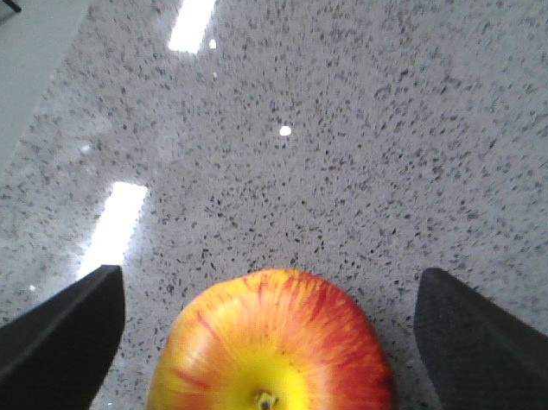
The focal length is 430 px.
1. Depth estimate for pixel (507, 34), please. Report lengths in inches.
about 8.7 inches
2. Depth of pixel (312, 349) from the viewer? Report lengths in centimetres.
about 11.3 centimetres
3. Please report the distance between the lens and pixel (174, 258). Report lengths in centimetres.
about 18.9 centimetres
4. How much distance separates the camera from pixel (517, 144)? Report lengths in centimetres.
about 19.9 centimetres
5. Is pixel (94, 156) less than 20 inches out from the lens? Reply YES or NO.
YES
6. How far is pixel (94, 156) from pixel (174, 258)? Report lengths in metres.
about 0.068 metres
